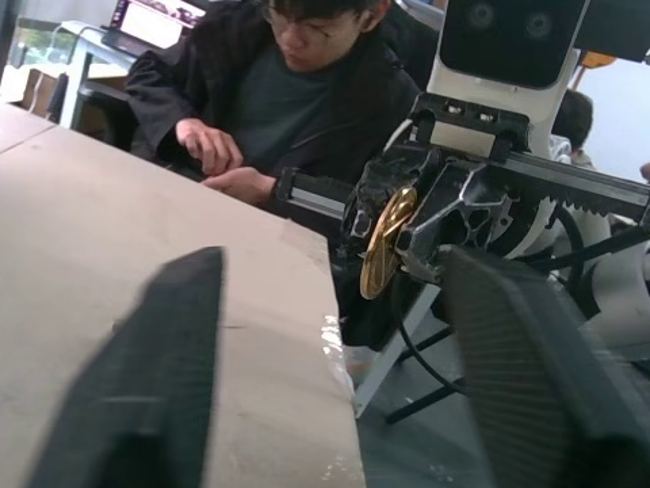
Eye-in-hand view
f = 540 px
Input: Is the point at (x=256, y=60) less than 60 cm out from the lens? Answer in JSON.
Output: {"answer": false}
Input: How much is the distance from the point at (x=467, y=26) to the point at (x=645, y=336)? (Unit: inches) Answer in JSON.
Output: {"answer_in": 9.1}
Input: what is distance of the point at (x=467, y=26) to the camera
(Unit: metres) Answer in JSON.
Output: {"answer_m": 0.164}
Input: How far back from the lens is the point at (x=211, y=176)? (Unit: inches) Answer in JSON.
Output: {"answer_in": 33.4}
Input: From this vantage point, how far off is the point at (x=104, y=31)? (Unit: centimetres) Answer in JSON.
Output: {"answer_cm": 135.9}
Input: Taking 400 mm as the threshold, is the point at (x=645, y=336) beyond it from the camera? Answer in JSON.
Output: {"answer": false}
